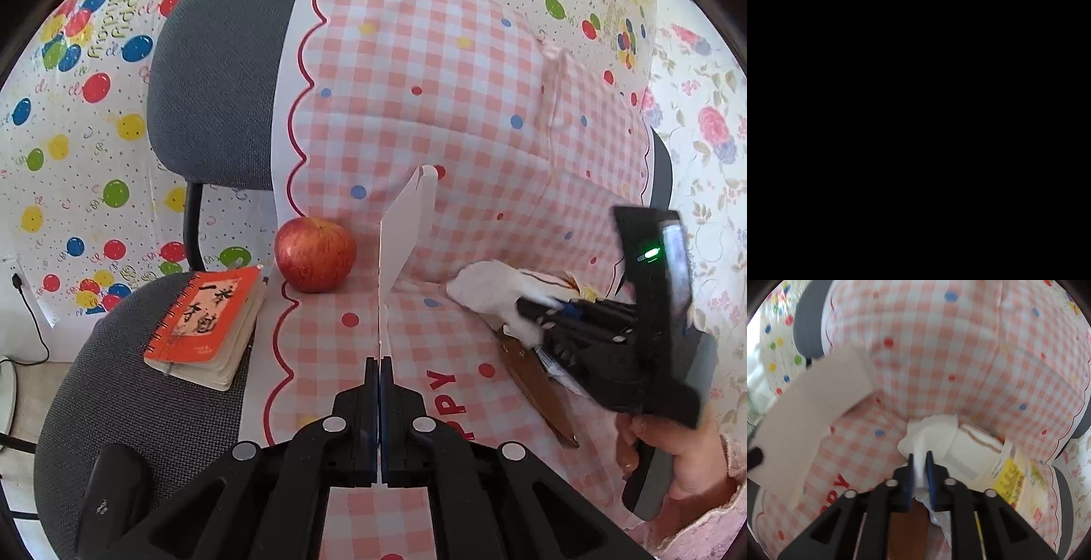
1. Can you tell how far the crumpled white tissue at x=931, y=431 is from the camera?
0.144 metres
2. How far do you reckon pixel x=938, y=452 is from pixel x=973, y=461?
0.038 metres
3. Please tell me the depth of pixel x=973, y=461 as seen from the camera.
0.120 metres
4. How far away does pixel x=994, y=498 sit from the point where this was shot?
0.060 metres
